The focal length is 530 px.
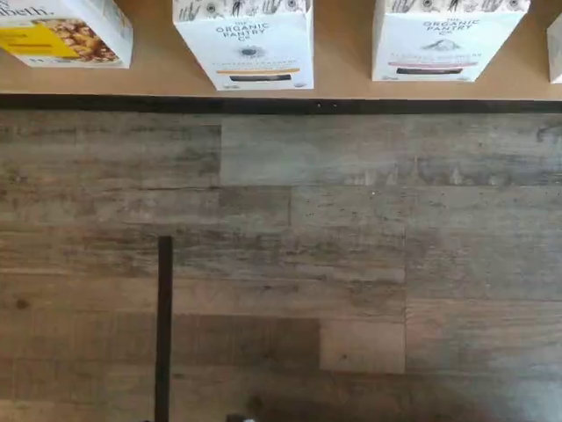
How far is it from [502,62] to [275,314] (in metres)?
0.41

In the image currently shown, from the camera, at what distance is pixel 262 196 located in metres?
0.71

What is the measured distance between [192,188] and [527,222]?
43.7 centimetres

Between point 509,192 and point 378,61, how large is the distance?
25.5 cm

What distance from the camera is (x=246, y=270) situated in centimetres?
70.1

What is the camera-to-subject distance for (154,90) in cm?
66.1

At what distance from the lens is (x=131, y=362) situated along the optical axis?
70.3cm

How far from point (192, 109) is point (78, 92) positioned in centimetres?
14.4

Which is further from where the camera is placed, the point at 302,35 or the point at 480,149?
the point at 480,149

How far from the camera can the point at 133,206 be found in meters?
0.72

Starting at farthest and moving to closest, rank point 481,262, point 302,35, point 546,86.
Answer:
point 481,262 > point 546,86 > point 302,35

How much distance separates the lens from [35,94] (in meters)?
0.68

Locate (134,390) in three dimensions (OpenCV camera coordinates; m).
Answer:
(-0.201, 0.222, 0.698)

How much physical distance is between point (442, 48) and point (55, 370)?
61.9 centimetres

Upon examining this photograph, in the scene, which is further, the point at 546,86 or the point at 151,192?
the point at 151,192

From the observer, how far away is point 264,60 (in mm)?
554

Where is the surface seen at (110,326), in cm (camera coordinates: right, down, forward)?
(-23.8, 14.1, 71.0)

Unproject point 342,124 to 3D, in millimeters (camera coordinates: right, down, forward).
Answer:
(73, -129, 709)

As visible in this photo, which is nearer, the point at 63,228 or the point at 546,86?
the point at 546,86

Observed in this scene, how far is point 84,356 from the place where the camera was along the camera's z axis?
70.9cm

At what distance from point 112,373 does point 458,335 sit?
450mm

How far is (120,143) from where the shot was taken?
0.73 metres

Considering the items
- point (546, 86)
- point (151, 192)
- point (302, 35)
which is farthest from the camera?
point (151, 192)
